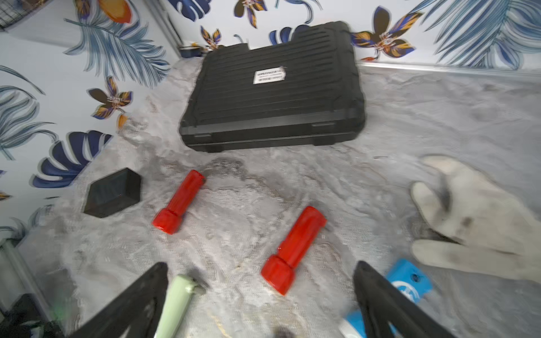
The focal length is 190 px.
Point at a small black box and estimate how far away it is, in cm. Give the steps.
Pixel: (115, 191)
Edges: (104, 177), (119, 211)
Size in the image = sqrt((119 - 104)**2 + (211 - 177)**2) = 37 px
Real size ~ 8.0 cm
Distance from the camera = focal length * real size / size in the image = 190 * 8.0 / 37 = 41.1 cm
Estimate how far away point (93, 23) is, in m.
0.534
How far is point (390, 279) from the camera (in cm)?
23.6
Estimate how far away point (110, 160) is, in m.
0.542
